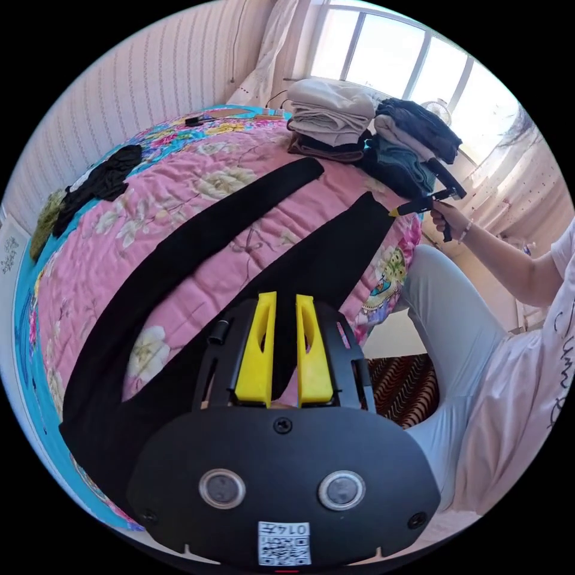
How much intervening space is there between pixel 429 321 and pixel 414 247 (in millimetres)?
226

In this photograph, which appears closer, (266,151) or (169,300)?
(169,300)

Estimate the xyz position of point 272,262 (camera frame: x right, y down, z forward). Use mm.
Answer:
(-31, -54, 291)

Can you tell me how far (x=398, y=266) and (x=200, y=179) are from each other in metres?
0.59

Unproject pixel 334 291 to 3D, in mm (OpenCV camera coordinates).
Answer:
(74, -2, 278)

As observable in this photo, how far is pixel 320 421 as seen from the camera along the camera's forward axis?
0.05 m

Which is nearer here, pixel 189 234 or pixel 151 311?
pixel 151 311

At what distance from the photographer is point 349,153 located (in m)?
0.46

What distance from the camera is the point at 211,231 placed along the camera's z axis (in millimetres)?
286

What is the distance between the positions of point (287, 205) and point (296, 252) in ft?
0.46

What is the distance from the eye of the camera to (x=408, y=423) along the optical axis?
253 mm

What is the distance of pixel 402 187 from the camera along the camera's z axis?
1.466 ft

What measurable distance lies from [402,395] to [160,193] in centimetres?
85.0

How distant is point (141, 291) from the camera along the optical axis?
215mm

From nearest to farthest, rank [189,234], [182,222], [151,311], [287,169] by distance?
[151,311] → [189,234] → [182,222] → [287,169]

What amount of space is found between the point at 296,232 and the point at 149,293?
11.55 inches

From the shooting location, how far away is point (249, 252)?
11.67 inches

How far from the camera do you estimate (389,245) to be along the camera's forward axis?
0.37 meters

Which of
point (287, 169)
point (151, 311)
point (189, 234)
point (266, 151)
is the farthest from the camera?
point (266, 151)

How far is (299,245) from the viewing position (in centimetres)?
30.0

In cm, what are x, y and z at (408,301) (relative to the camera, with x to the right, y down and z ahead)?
(33.7, 2.5, 41.4)

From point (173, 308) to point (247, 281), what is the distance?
0.430 ft

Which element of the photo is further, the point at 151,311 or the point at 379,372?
the point at 379,372
